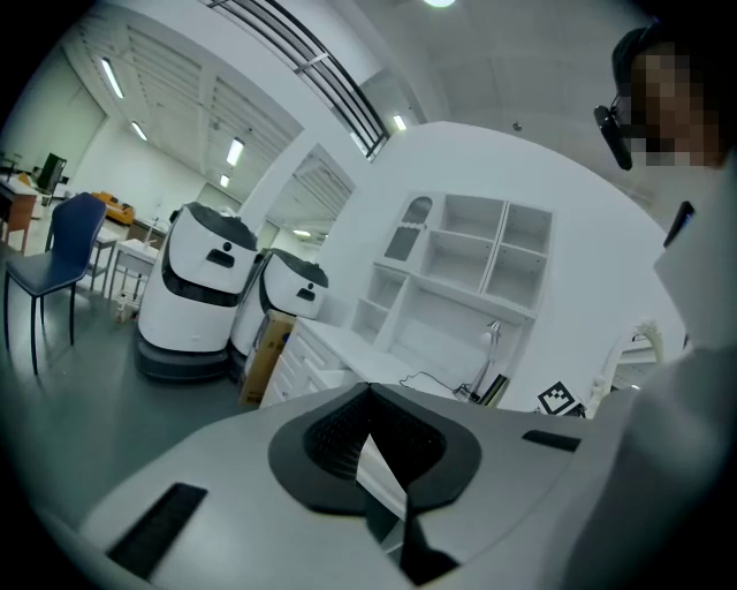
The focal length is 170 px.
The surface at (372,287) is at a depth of 122 centimeters.
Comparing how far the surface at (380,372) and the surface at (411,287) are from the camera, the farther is the surface at (411,287).
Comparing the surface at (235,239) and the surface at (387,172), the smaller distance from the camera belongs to the surface at (235,239).
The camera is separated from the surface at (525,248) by 86 centimeters.
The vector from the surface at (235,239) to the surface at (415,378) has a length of 124 centimeters.
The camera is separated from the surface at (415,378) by 81 centimeters.
